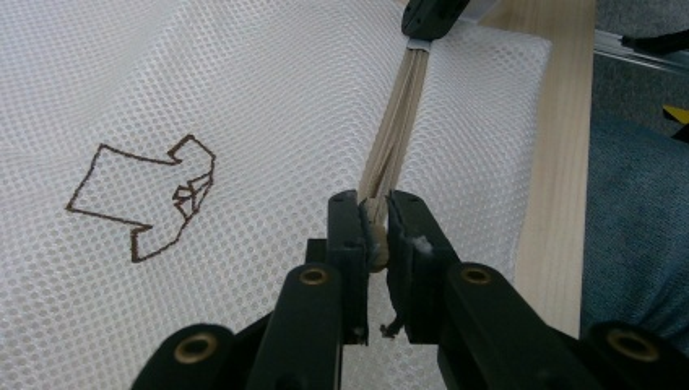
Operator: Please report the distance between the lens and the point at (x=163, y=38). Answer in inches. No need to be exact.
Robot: Close to 8 in.
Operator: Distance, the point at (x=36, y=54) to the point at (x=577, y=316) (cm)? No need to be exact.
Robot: They're about 30 cm apart.
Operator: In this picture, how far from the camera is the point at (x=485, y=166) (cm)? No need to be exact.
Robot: The depth is 17 cm.
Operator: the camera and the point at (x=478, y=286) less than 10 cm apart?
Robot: Yes
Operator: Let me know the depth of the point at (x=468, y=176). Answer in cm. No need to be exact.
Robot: About 17 cm from the camera.
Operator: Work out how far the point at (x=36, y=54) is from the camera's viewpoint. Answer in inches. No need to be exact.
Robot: 8 in.
